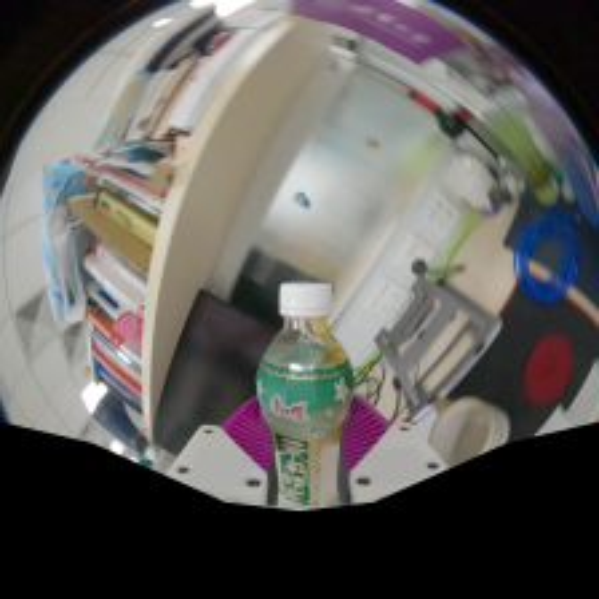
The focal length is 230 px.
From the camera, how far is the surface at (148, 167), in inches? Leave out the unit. 8.8
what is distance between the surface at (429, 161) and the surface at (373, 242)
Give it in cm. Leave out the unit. 24.0
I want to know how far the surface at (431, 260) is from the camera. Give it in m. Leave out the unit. 0.449
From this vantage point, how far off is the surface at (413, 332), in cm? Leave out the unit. 43.4
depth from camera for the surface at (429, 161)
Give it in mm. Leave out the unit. 394
